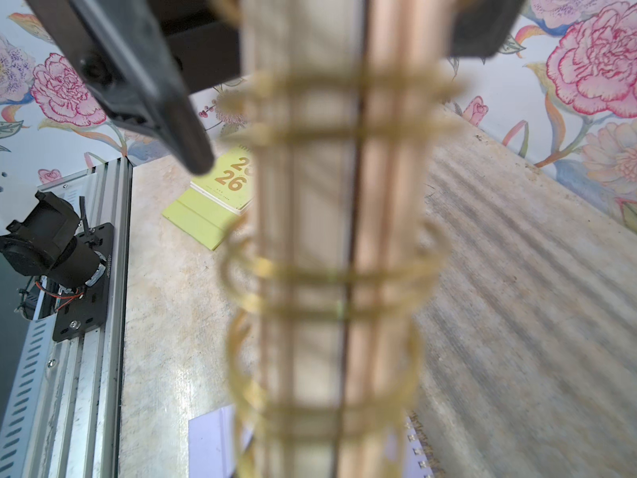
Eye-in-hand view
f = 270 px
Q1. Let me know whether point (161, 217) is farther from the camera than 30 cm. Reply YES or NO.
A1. YES

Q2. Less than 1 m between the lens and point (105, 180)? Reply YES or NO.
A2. YES

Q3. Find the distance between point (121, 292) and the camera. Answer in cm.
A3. I'd say 42.0 cm.

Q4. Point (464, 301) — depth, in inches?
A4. About 14.4 in.

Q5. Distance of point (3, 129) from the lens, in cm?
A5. About 48.9 cm.

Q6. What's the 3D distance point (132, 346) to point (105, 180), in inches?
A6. Estimated: 16.4 in.

